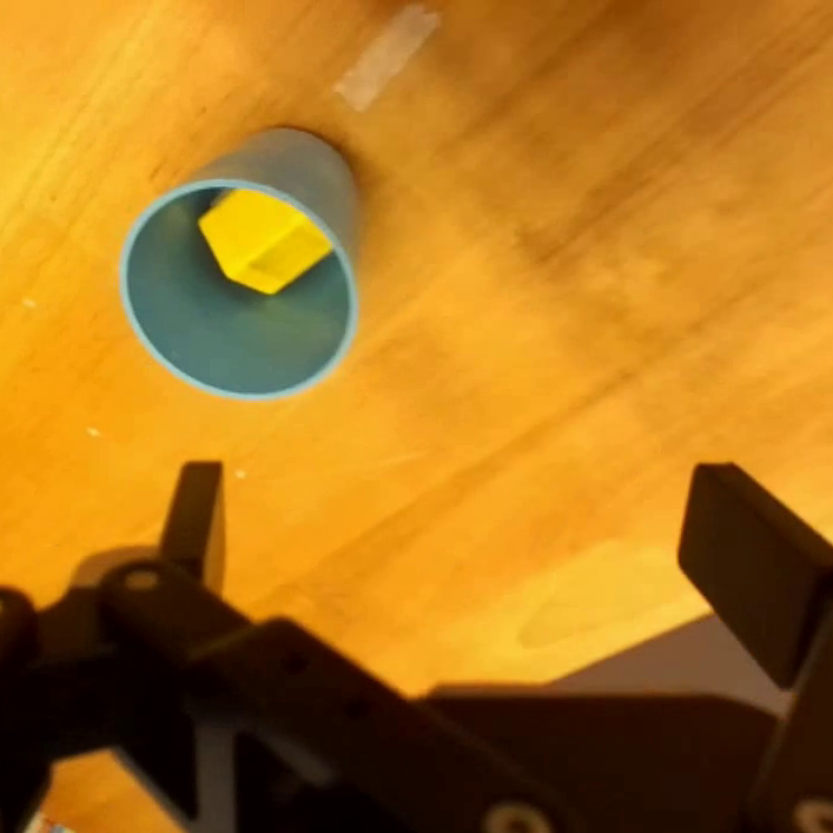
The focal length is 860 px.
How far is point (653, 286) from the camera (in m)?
0.336
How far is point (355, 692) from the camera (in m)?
0.086
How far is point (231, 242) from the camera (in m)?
0.321
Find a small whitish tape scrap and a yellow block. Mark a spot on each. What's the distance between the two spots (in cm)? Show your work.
Small whitish tape scrap: pixel (395, 45), depth ~ 30.0 cm
Yellow block: pixel (270, 245), depth ~ 31.6 cm
Offset in the image plane ~ 7.9 cm
Depth offset = 31.6 - 30.0 = 1.6 cm
Straight-line distance = sqrt(offset in the image plane**2 + depth offset**2) = sqrt(7.9**2 + 1.6**2) = 8.1 cm
